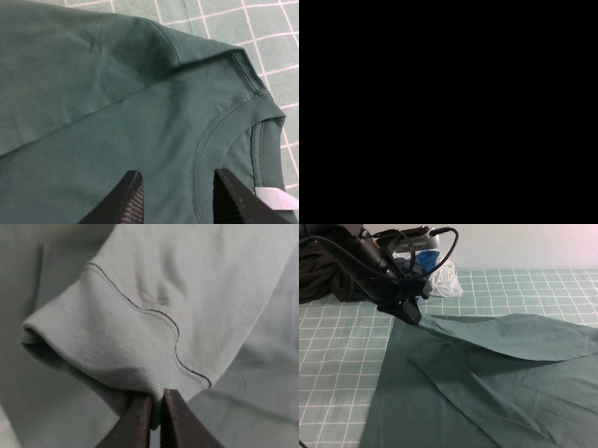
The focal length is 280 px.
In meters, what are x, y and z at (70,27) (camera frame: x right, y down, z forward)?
(-0.082, -0.089, 0.308)

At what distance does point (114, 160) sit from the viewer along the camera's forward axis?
27.7 cm

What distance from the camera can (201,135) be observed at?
28.3 centimetres

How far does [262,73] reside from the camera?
0.985ft

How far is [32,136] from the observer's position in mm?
281

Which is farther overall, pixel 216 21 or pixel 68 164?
pixel 216 21

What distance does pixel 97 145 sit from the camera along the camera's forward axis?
0.28 metres

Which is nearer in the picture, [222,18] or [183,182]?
[183,182]

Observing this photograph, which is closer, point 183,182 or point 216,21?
point 183,182

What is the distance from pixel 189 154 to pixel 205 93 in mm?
67

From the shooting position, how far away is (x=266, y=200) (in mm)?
263

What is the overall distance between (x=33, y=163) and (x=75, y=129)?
1.92 inches

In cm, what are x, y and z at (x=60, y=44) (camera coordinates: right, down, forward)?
(-9.1, -7.0, 30.2)

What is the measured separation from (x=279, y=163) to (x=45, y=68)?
0.26 meters

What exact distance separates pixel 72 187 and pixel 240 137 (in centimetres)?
17.2

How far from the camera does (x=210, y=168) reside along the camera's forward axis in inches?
10.82

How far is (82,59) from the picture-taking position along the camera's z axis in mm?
300

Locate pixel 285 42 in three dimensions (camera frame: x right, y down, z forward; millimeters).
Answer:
(151, -78, 309)

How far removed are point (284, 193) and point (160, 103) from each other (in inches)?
5.90

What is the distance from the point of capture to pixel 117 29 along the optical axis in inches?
12.16
